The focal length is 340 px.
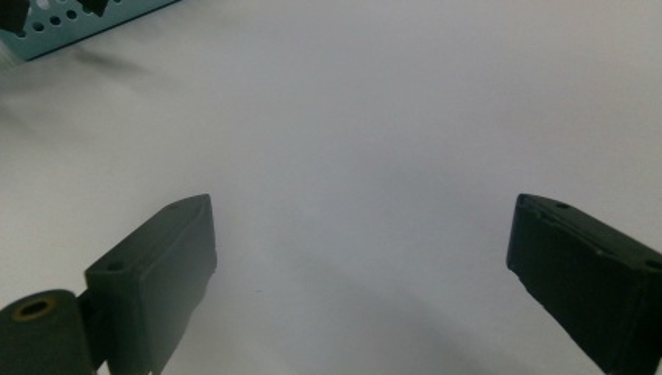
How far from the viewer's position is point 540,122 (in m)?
0.199

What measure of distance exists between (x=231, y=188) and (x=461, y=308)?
13.0 centimetres

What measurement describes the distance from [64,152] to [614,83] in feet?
1.190

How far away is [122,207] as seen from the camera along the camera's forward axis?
19.0 centimetres

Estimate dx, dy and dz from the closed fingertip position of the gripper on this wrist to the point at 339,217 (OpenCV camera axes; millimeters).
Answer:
(-4, 9, 58)

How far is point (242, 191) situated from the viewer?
0.188m

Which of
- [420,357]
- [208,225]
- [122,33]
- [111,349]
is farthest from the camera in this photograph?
[122,33]

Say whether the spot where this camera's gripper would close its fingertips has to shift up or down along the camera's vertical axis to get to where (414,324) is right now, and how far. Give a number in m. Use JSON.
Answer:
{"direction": "down", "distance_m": 0.048}

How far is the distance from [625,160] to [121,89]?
34.1 cm

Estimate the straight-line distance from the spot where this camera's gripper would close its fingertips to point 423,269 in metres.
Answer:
0.057

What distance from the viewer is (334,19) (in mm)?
313

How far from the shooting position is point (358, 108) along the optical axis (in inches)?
8.83

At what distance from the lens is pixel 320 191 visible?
18.3cm

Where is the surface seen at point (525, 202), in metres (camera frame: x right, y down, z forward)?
(0.051, 0.004, 0.088)

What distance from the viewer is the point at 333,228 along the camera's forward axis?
0.547ft

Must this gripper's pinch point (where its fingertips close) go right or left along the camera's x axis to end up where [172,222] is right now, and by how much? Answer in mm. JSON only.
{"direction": "left", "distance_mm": 45}

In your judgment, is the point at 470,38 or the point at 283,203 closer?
the point at 283,203

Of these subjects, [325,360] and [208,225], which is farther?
[325,360]

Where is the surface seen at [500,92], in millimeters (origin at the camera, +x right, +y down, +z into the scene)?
(111, -61, 220)

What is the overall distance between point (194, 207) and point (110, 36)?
13.73 inches

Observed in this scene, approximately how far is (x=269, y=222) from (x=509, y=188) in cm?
12.3

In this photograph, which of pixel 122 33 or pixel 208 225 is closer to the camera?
pixel 208 225

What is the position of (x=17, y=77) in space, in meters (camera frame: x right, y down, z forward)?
(-0.276, -0.097, 0.298)

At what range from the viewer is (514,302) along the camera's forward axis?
0.135 m

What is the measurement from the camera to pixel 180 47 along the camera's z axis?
0.307m

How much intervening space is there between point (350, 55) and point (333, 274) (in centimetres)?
18.5

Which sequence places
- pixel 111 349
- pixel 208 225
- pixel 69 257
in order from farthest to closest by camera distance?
pixel 69 257 > pixel 208 225 > pixel 111 349
